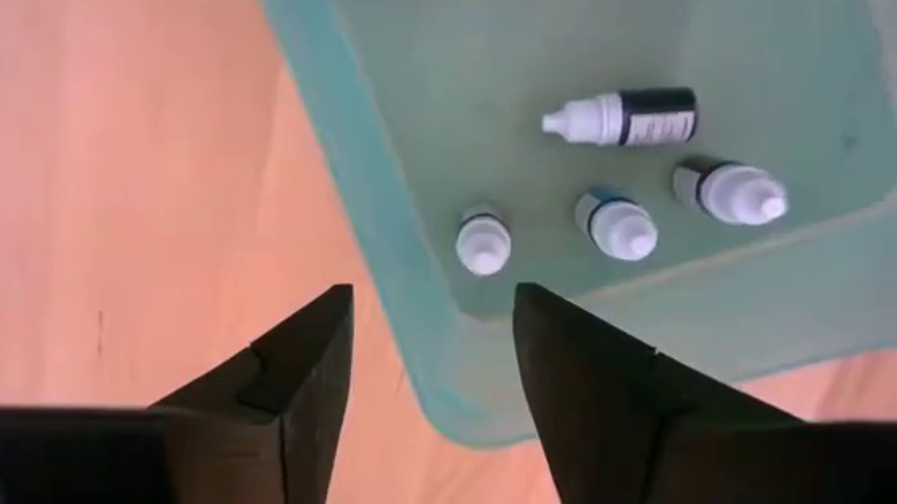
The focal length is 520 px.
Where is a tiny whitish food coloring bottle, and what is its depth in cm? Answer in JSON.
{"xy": [727, 189], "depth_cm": 15.3}
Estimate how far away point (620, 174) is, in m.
0.19
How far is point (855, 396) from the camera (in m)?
0.20
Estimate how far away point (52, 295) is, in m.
0.24
